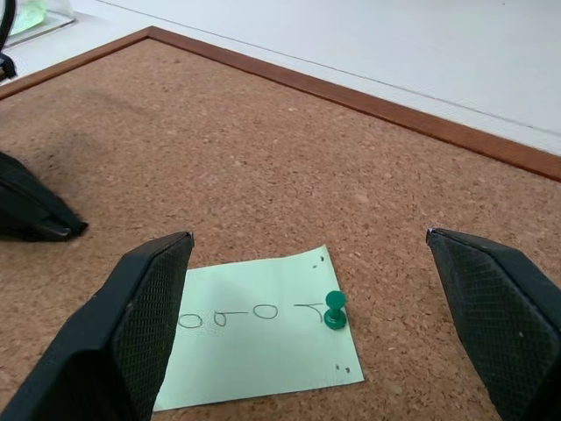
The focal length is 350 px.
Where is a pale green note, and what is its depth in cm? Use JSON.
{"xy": [250, 339], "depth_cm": 11.6}
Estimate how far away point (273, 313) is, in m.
0.122
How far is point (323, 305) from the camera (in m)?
0.123
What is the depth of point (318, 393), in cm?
10.4
